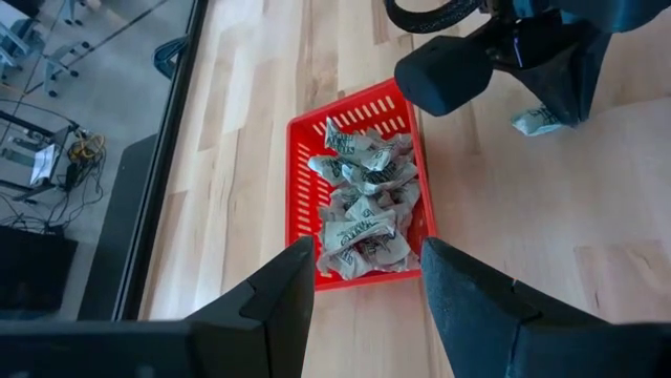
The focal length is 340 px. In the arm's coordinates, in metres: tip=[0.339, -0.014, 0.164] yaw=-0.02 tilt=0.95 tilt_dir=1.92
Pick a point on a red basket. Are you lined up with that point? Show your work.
Red basket: at (375, 108)
Going straight down, the gripper lands at: (458, 320)
Offset right in the picture ≈ -0.030 m
Offset up in the picture ≈ 0.164 m
Picture right, in the arm's axes = (cos(yaw), sin(yaw)) = (cos(-0.02), sin(-0.02)) = (1.000, -0.020)
Picture up, in the arm's axes = (-sin(yaw), cos(yaw)) = (0.020, 1.000)
Move = offset right * picture right + offset up * picture up = -0.030 * (1.000, -0.020) + 0.164 * (0.020, 1.000) = (-0.027, 0.165) m
New position = tip + move = (0.339, -0.014) + (-0.027, 0.165) = (0.312, 0.151) m
Distance to move = sqrt((-0.027)^2 + 0.165^2) = 0.167 m
Lined up (within 0.02 m)? 0.167 >= 0.02, so no
